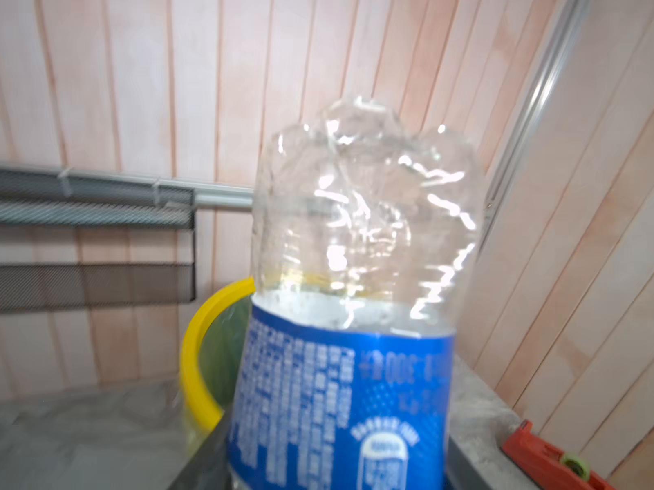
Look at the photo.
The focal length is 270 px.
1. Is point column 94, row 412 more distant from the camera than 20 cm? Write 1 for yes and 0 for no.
1
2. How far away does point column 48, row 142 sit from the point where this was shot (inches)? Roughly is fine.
15 in
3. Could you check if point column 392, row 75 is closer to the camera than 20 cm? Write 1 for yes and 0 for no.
0
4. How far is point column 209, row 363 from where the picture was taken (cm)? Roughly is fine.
29 cm
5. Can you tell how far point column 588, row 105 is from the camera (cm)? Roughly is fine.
59 cm
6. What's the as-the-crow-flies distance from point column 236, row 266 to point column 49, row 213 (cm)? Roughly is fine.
30 cm
